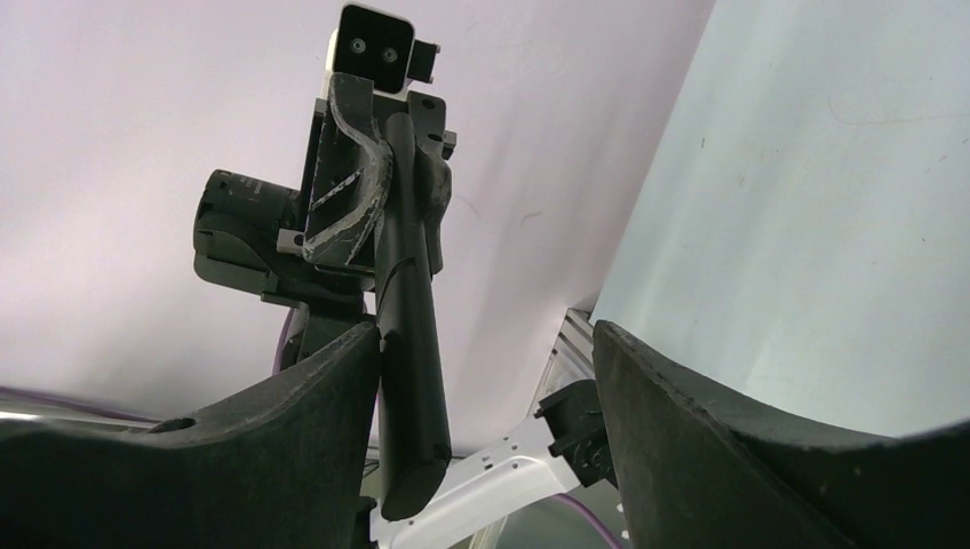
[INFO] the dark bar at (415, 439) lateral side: left
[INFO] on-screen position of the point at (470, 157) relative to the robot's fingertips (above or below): above
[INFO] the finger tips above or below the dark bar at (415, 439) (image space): above
